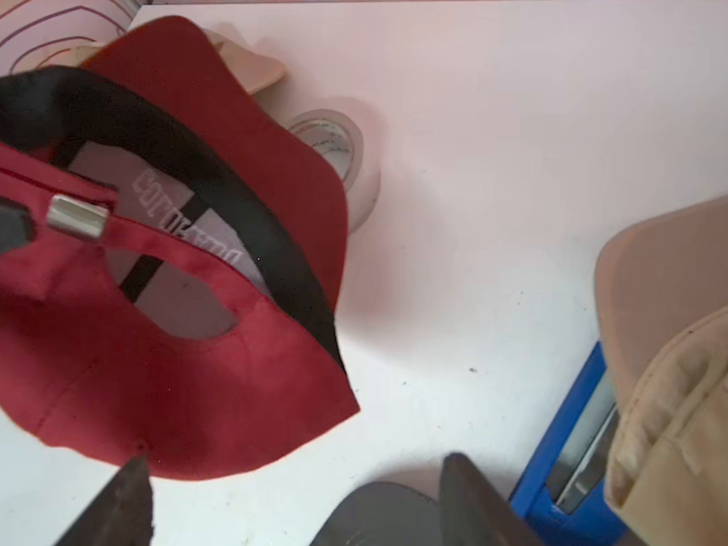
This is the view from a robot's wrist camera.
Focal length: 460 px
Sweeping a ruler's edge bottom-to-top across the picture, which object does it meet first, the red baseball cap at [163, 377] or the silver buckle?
The red baseball cap.
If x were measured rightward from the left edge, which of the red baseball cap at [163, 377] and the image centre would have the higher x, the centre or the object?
The centre.
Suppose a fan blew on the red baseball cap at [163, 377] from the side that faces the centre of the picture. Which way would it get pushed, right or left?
Left.
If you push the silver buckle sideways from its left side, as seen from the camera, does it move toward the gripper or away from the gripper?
Toward the gripper.
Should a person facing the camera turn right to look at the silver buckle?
Yes.
